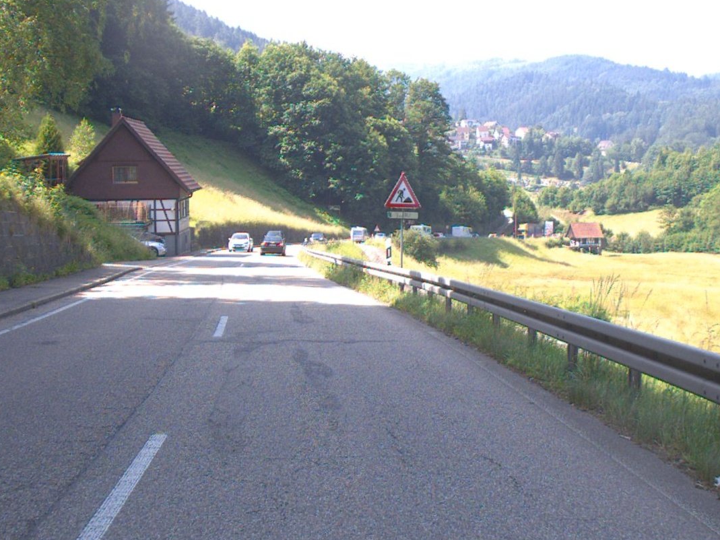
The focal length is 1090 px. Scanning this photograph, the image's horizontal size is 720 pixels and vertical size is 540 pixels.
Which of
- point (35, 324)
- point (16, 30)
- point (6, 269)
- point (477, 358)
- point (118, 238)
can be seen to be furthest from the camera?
point (118, 238)

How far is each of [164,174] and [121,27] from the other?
3239 centimetres

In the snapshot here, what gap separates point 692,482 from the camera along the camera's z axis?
6797 millimetres

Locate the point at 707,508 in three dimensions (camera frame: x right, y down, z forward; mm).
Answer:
(1947, 1270, 6161)

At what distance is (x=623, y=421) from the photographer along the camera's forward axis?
879cm

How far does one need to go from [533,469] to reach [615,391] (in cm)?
249

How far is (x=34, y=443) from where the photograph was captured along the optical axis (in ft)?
25.8

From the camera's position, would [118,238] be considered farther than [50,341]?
Yes

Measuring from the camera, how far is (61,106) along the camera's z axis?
1372 inches

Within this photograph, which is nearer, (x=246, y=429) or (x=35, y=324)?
(x=246, y=429)

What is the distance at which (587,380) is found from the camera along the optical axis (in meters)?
10.1

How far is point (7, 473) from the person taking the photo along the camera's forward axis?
6.93 meters

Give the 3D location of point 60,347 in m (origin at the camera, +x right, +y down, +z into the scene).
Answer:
(-3.96, 0.97, 14.41)

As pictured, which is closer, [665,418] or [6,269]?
[665,418]

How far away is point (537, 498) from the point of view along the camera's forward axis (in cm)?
634

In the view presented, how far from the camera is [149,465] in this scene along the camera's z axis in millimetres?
7190

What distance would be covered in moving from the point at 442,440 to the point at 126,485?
8.61 feet

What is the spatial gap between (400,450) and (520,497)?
158cm

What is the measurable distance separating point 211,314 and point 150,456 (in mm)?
12718

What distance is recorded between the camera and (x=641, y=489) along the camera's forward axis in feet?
21.7

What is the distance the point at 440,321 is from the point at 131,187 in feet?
176

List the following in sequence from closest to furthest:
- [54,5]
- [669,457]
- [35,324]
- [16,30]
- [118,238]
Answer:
[669,457] → [35,324] → [16,30] → [54,5] → [118,238]

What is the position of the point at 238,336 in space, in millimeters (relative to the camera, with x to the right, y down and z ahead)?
(-1786, 921, 15981)
